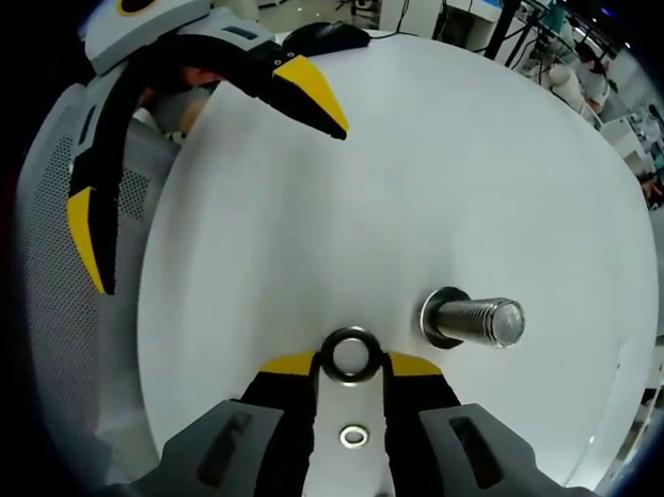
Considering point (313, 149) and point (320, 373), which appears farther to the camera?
point (313, 149)

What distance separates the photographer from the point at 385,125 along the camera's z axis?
0.16m

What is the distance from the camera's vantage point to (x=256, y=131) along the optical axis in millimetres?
165

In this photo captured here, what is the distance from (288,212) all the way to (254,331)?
78 millimetres

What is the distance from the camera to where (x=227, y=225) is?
145mm

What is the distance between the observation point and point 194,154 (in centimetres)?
16.6

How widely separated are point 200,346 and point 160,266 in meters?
0.07

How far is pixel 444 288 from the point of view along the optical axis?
0.11 meters

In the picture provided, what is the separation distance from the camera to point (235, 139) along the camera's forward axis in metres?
0.17

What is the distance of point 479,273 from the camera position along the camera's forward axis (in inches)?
4.96

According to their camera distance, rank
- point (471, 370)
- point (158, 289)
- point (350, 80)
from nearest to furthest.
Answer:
point (471, 370)
point (158, 289)
point (350, 80)

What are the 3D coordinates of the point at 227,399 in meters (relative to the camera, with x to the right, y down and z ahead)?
(-0.071, 0.100, 0.115)

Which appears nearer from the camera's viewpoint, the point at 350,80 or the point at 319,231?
the point at 319,231

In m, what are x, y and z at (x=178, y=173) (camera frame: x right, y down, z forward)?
(-0.139, -0.069, 0.163)

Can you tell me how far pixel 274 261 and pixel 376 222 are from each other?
6.7 centimetres

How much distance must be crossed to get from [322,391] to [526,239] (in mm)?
184

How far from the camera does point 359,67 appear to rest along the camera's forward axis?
0.18m

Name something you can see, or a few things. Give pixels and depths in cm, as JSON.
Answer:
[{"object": "large bolt", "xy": [474, 320], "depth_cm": 6.9}, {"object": "large steel washer", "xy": [351, 354], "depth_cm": 12.0}]
